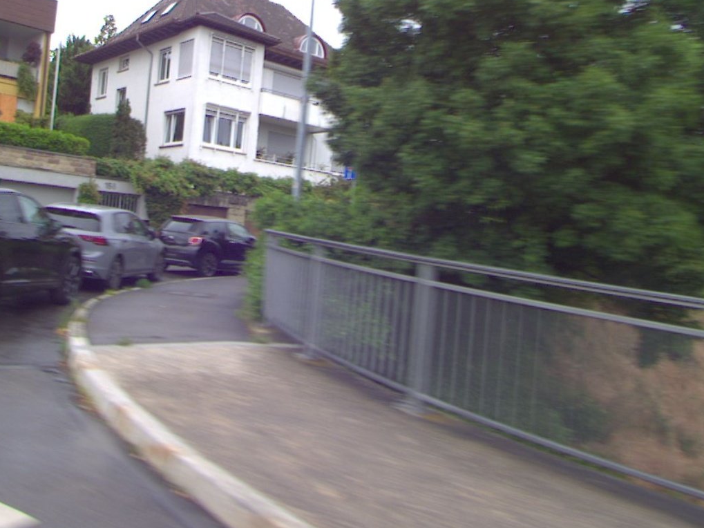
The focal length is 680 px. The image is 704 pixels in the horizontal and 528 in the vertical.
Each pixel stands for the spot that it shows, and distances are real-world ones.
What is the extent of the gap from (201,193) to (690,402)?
17139mm

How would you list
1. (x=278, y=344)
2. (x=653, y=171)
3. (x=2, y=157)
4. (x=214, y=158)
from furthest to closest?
(x=214, y=158)
(x=2, y=157)
(x=653, y=171)
(x=278, y=344)

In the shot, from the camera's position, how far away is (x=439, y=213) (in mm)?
10992

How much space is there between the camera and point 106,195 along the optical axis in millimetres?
25474

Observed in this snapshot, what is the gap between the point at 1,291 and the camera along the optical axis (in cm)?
744

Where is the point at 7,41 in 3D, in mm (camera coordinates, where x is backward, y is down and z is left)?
(-28026, -9566, 15339)

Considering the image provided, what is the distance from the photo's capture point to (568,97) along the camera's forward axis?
8.51 metres

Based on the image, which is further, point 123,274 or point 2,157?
point 2,157

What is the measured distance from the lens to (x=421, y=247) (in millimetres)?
10350

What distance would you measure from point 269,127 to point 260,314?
1182 inches

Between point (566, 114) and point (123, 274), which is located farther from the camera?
point (123, 274)

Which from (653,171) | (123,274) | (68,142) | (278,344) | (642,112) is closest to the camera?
(278,344)

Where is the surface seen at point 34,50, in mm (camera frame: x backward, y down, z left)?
(-26304, -8540, 13160)

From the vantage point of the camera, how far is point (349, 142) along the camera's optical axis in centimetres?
967

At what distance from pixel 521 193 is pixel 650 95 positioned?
1730mm

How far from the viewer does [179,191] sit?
81.6ft

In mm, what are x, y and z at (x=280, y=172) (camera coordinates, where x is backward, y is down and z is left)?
(-36369, -4712, 3845)

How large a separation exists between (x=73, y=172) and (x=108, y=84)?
18.6 metres

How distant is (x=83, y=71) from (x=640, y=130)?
136 ft

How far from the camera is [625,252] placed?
8808 mm

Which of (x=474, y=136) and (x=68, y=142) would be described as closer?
(x=474, y=136)

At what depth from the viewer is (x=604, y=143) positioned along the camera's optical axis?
828cm

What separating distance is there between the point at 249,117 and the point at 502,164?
85.2 ft
